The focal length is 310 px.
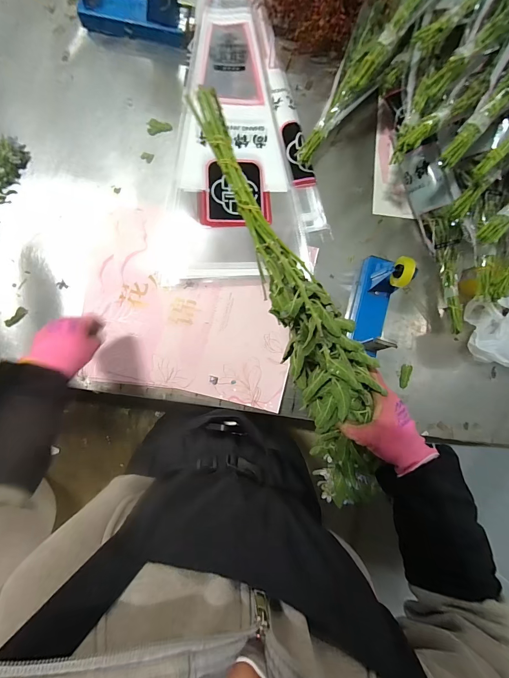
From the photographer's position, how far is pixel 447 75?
1.640 feet

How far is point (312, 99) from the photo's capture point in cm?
66.5

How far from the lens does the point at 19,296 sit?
0.608 metres

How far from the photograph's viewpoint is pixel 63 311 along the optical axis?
61.7 cm

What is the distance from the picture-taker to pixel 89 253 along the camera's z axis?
0.620 m

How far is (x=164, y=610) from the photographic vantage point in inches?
7.63

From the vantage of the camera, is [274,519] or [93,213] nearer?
[274,519]

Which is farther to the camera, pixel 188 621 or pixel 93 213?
pixel 93 213

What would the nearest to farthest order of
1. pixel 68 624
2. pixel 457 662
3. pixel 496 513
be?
pixel 68 624 → pixel 457 662 → pixel 496 513

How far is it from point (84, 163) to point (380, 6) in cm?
62.9

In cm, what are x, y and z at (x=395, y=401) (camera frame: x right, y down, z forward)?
(18.3, 8.1, 40.7)

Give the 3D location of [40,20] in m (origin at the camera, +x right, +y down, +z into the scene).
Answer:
(-0.432, -0.641, 0.628)

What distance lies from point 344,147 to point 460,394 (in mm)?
624

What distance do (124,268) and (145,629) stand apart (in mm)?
575

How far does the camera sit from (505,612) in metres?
0.332

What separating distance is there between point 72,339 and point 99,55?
2.010 ft

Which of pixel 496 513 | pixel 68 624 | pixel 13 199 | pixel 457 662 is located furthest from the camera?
pixel 496 513

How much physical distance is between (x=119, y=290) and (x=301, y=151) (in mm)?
464

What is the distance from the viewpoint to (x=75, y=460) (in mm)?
1346

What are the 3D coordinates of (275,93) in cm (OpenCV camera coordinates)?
(4.4, -51.4, 65.5)

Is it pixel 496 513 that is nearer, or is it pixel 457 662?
pixel 457 662

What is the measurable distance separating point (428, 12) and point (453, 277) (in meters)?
0.460

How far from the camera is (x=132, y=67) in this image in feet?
2.083
